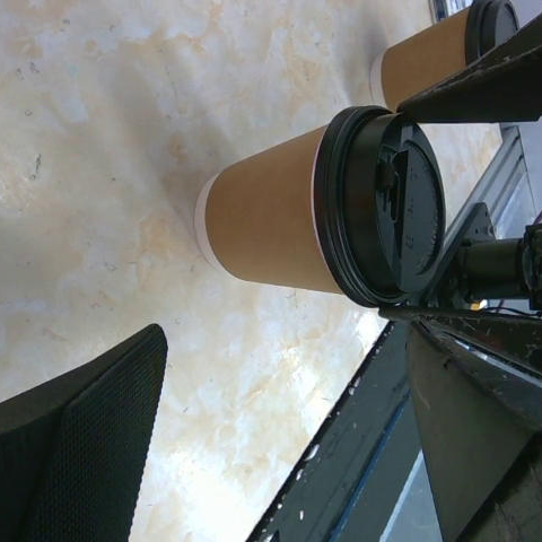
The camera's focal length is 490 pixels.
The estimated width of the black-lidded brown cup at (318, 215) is 79 mm.
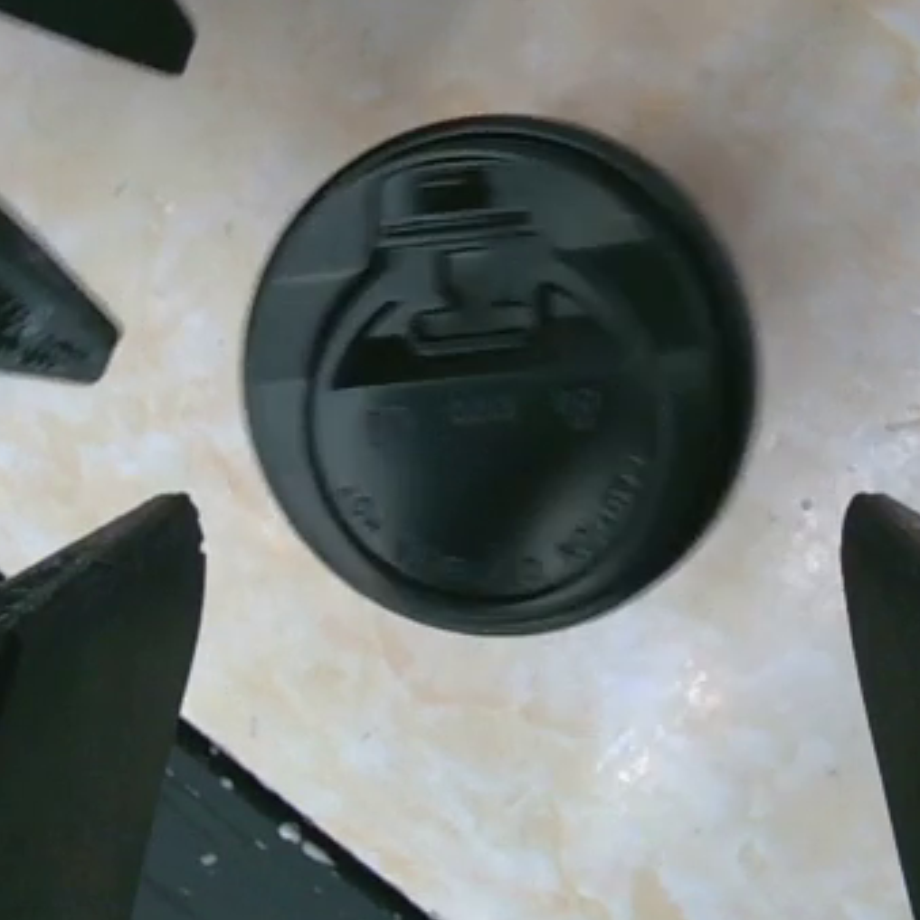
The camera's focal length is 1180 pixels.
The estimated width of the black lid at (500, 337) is 86 mm.
